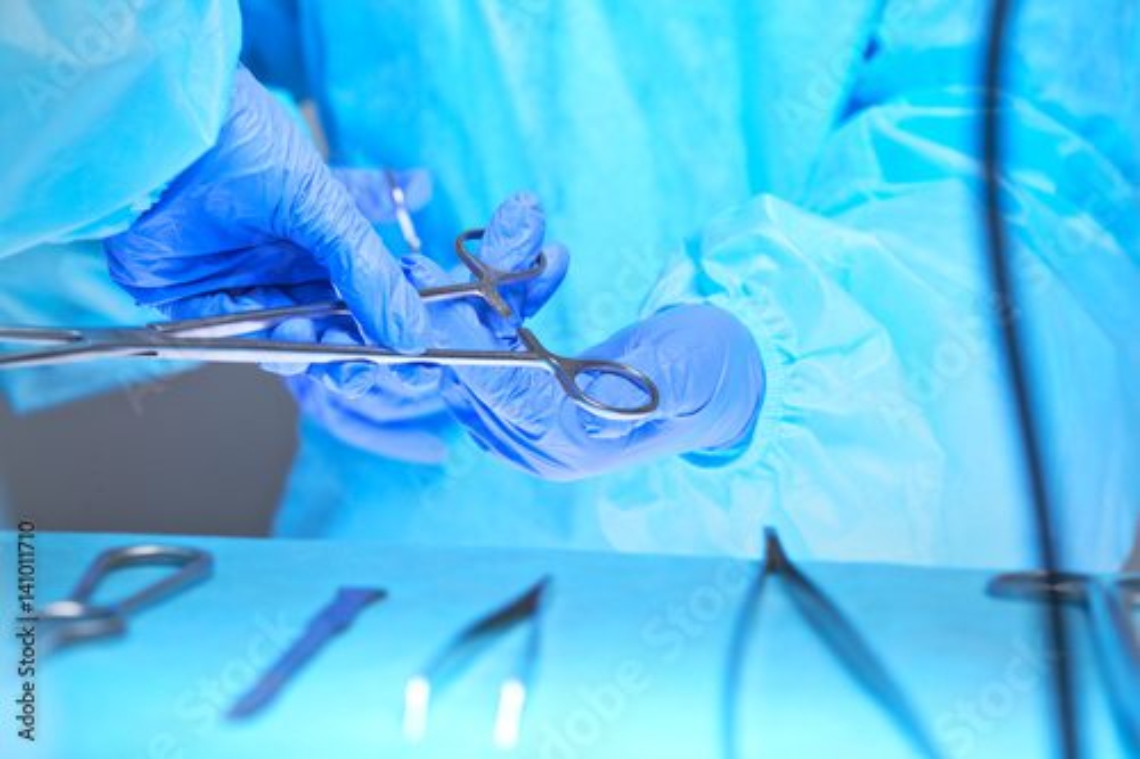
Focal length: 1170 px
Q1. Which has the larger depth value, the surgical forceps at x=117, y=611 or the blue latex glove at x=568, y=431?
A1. The blue latex glove.

